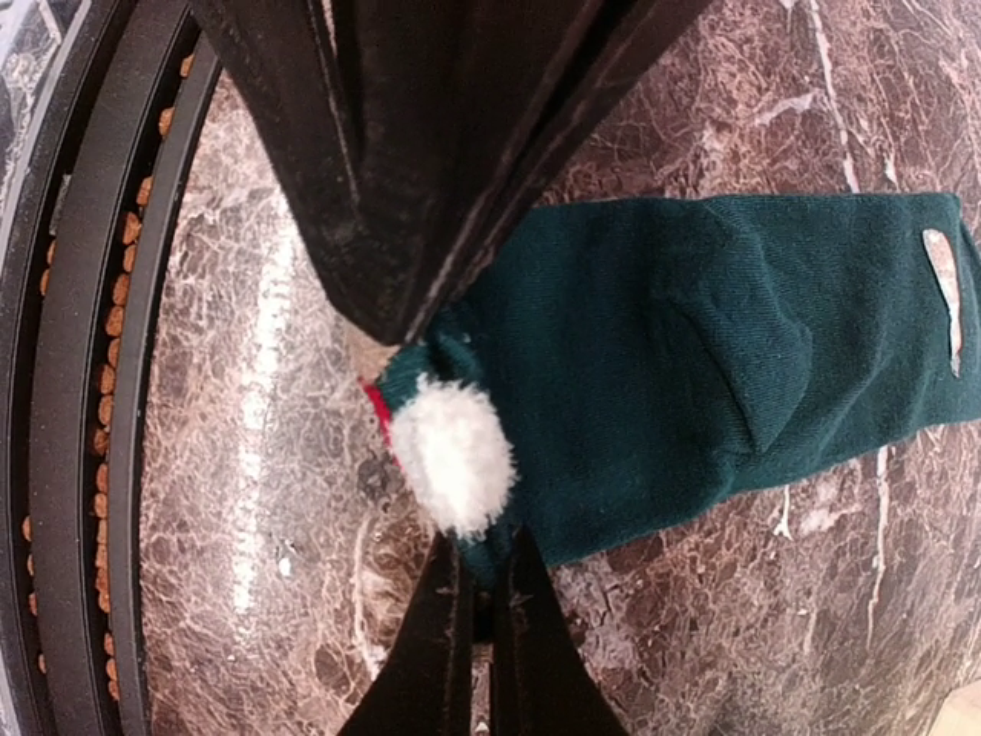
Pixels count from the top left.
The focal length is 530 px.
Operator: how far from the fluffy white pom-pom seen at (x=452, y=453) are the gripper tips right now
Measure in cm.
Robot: 2.2 cm
